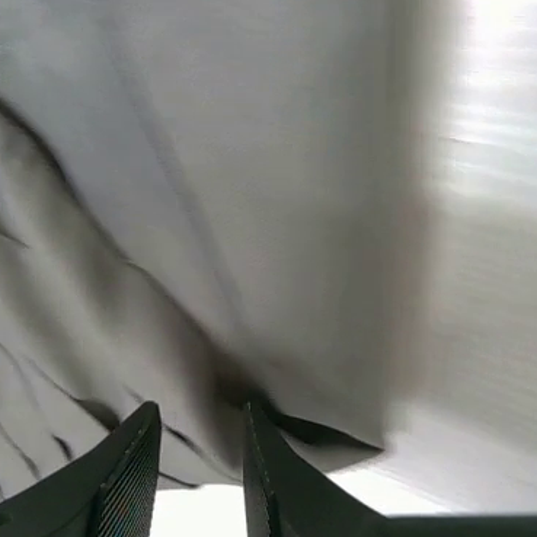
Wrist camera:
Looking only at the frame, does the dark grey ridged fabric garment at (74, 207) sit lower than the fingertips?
No.
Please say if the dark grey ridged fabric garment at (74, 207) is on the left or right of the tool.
Left, no doubt.
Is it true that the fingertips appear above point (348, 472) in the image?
Yes.
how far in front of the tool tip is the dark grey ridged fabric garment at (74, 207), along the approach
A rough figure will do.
Around 0.07m forward.
